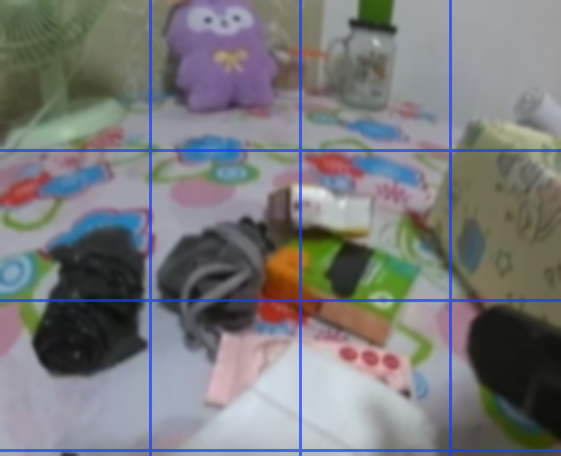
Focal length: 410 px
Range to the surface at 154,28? 58.3 cm.
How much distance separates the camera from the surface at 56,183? 35.1 cm.
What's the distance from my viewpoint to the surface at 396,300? 19.4 cm.
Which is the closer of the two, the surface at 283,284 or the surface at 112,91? The surface at 283,284.
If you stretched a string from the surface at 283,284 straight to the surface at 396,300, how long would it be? 5.8 cm.
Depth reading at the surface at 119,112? 52.4 cm.
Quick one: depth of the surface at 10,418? 14.5 cm.
